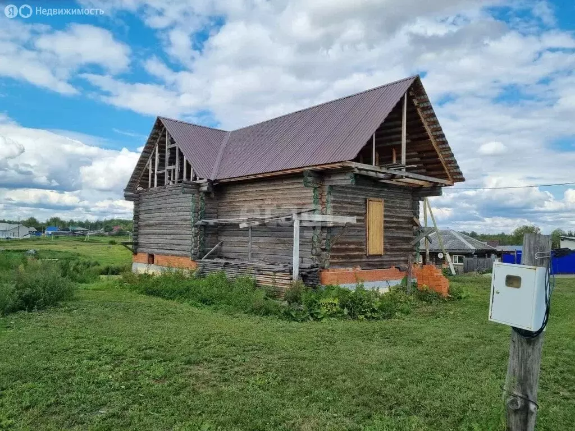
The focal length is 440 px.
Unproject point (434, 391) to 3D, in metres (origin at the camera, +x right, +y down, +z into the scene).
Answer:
(2.05, 2.47, 6.11)

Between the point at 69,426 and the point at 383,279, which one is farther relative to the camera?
the point at 383,279

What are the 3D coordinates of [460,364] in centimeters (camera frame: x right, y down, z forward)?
(299, 258, 756)

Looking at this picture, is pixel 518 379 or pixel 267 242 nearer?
pixel 518 379

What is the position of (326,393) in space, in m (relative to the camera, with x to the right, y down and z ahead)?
(0.53, 2.44, 5.98)

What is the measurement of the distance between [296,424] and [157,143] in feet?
60.5

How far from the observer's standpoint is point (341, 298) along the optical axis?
41.1 ft

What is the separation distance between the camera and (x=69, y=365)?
7.02 metres

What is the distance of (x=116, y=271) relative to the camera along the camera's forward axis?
27500 millimetres

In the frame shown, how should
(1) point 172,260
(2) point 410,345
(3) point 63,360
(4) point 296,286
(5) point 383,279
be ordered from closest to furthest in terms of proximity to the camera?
1. (3) point 63,360
2. (2) point 410,345
3. (4) point 296,286
4. (5) point 383,279
5. (1) point 172,260

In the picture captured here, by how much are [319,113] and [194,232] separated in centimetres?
718

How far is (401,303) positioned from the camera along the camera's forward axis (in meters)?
14.3

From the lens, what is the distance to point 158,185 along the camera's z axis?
22.4 metres

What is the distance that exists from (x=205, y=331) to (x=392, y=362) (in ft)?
13.6

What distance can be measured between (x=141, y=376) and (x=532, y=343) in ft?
17.2

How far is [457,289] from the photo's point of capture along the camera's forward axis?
1711 centimetres

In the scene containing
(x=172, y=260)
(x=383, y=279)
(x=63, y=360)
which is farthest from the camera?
(x=172, y=260)

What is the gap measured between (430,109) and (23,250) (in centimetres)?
4303

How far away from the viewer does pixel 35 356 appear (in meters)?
7.54

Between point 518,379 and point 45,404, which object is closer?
point 518,379

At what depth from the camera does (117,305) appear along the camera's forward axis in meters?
13.1

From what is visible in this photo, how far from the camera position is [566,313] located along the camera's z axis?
43.8ft

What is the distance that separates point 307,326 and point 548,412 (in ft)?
18.7
